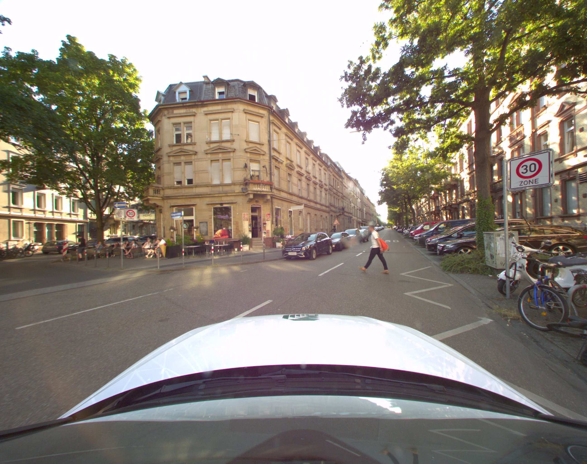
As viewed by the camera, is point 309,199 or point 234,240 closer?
point 234,240

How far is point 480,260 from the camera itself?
7.34m

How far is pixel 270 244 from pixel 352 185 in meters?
48.9

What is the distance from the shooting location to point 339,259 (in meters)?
11.4

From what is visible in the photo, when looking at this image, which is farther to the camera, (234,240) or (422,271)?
(234,240)

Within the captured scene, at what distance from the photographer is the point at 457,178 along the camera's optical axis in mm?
19215

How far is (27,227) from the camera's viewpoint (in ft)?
78.4

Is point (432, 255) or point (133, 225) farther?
point (133, 225)

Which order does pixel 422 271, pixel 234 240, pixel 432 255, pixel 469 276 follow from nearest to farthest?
pixel 469 276 → pixel 422 271 → pixel 432 255 → pixel 234 240

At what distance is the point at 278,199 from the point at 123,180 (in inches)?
480

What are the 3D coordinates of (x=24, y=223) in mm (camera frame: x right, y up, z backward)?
(-29274, 778, -23516)

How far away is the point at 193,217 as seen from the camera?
1874 cm

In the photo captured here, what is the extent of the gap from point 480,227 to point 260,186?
1459 cm

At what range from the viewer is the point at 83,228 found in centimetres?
3213

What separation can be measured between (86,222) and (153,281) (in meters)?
35.8

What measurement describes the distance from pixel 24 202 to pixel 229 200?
953 inches

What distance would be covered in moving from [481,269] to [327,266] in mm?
5105

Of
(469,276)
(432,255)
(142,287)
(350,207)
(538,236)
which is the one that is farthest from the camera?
(350,207)

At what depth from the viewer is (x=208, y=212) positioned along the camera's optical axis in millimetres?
18596

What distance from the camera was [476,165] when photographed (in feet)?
25.7

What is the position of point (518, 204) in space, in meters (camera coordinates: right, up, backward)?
(19.08, 2.22, -18.93)

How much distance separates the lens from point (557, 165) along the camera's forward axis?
14.3 meters

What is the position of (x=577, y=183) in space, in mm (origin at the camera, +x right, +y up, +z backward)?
(16419, 2721, -12900)
